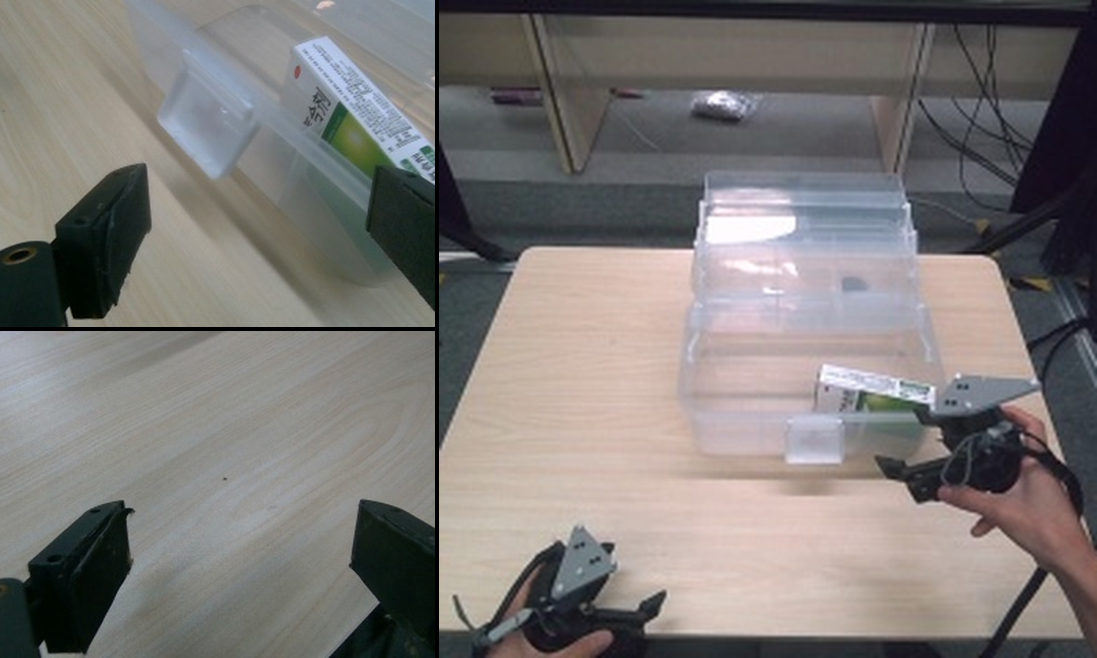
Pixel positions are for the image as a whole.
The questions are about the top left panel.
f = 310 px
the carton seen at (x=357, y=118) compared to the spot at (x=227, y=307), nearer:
The carton seen at (x=357, y=118).
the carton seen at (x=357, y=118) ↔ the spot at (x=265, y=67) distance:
175 millimeters.
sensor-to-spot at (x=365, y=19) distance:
365 millimeters.
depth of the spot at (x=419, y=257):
75 millimeters.
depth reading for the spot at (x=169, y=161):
267 millimeters.
